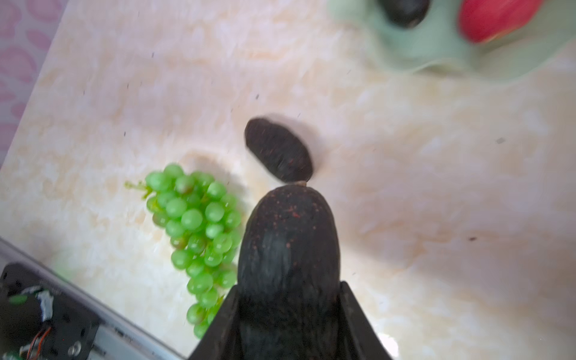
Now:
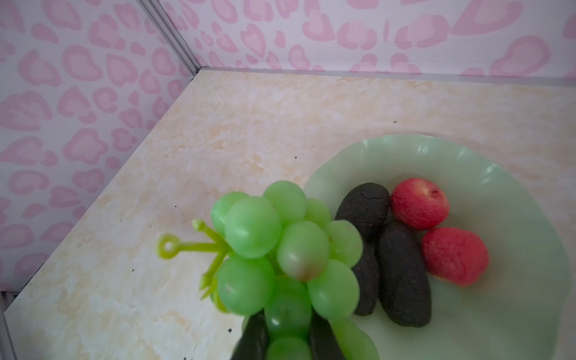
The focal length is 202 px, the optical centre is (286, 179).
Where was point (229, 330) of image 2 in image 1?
hidden
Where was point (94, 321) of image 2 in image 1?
[99, 191]
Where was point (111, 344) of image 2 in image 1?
[129, 202]
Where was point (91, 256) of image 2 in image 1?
[62, 138]
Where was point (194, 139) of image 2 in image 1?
out of view
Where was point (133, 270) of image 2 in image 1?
[125, 133]
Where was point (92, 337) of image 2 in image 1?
[103, 204]
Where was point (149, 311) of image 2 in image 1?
[162, 161]
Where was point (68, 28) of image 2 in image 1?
out of view
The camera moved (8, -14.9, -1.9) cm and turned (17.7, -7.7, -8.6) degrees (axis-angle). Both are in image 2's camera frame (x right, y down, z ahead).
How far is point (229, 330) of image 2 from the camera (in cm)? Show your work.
In image 1: hidden, so can't triangulate
Depth ≈ 26.5 cm
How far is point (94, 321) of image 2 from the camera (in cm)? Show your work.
In image 1: (99, 191)
Lens distortion: small, but non-square pixels can throw off triangulation
Depth ≈ 33.8 cm
